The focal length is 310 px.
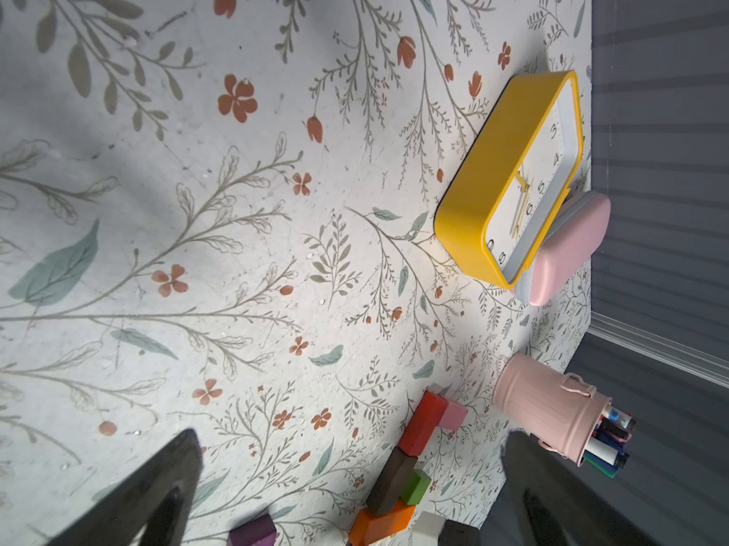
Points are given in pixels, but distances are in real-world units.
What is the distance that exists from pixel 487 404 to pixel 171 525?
44.9 cm

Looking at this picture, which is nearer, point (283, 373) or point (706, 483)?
point (283, 373)

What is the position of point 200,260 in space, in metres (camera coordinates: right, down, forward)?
(-0.075, -0.005, 0.138)

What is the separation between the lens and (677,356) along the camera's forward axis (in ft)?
2.229

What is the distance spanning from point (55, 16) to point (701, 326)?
2.950ft

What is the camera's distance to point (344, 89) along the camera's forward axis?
15.9cm

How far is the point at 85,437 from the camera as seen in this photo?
12.8 centimetres

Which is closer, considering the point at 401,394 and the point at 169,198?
the point at 169,198

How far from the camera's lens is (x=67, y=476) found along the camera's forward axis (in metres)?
0.128

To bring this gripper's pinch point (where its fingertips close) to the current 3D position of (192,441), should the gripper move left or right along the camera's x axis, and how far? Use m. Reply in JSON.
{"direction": "left", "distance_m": 0.048}

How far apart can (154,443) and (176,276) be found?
3.25 inches

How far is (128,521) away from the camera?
0.210ft

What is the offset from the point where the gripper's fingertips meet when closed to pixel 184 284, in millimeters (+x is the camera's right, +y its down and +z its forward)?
(-79, -46, 41)

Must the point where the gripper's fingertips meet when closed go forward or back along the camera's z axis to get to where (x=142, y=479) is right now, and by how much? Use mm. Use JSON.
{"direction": "back", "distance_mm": 24}

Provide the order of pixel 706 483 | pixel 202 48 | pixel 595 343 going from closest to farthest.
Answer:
pixel 202 48 < pixel 706 483 < pixel 595 343

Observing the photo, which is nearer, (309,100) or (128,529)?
(128,529)

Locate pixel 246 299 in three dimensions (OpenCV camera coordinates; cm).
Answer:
(-6.2, 1.3, 15.8)

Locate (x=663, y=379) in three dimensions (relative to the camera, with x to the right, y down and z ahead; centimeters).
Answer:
(64.6, 21.6, 68.5)

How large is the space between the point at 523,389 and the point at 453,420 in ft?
0.474

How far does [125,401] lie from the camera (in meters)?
0.135

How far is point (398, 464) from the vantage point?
299 mm

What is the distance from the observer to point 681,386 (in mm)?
666

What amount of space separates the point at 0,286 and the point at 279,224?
0.102 m

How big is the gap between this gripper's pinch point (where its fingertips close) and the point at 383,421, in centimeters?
20.1

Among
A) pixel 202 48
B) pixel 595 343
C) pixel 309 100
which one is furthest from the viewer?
pixel 595 343

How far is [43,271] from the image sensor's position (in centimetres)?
10.5
